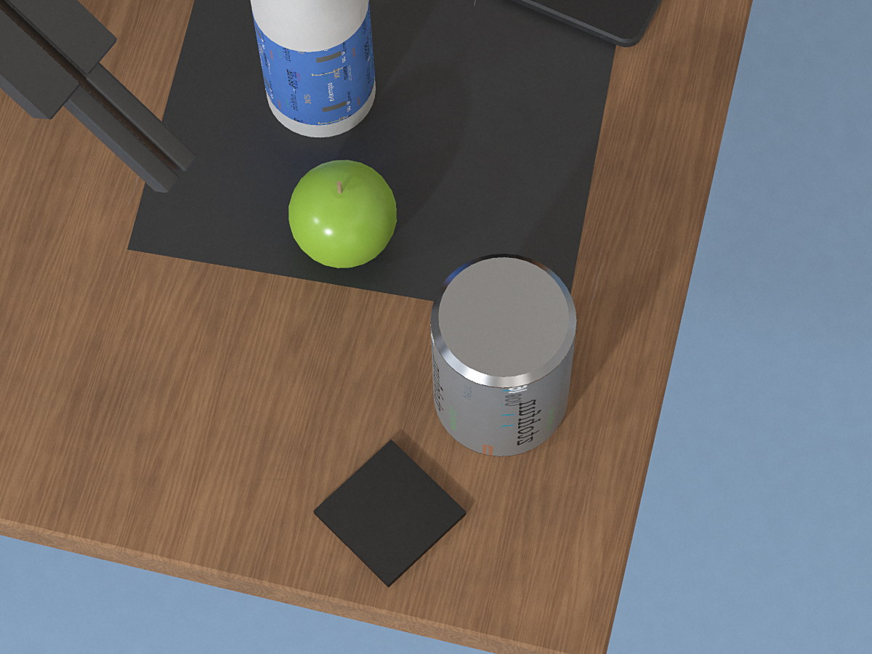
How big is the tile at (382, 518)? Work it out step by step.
Actual size ≈ 5.9 cm
Opposite edges: (351, 550), (427, 474)
Size in pixels = sqrt((427 - 351)^2 + (550 - 474)^2) = 107 px
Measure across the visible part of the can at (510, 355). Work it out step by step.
Actual size ≈ 7.2 cm
Opposite edges: (431, 347), (571, 362)
Size in pixels = sqrt((571 - 431)^2 + (362 - 347)^2) = 141 px
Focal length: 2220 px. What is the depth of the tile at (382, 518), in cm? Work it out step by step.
Depth = focal length * actual size / size in pixels = 2220 * 5.9 / 107 = 122.4 cm
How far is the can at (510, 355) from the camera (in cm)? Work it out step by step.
Depth = focal length * actual size / size in pixels = 2220 * 7.2 / 141 = 113.4 cm
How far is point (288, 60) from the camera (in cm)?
121.0
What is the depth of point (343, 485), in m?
1.198
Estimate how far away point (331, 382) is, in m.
1.227
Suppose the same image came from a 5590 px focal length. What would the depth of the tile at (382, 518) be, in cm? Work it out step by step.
Depth = focal length * actual size / size in pixels = 5590 * 5.9 / 107 = 308.2 cm
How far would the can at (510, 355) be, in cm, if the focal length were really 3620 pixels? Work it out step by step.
Depth = focal length * actual size / size in pixels = 3620 * 7.2 / 141 = 184.9 cm
